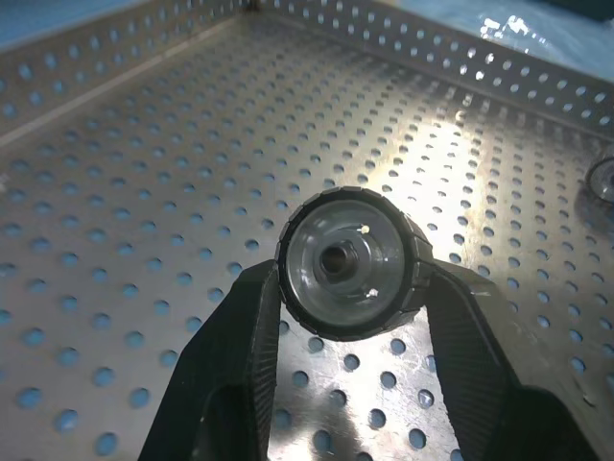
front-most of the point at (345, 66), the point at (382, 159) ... point at (382, 159)
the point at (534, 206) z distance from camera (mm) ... 223
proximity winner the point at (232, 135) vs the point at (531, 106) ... point at (232, 135)
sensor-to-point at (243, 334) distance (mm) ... 71
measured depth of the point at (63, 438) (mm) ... 110
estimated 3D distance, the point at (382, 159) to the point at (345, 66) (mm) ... 112
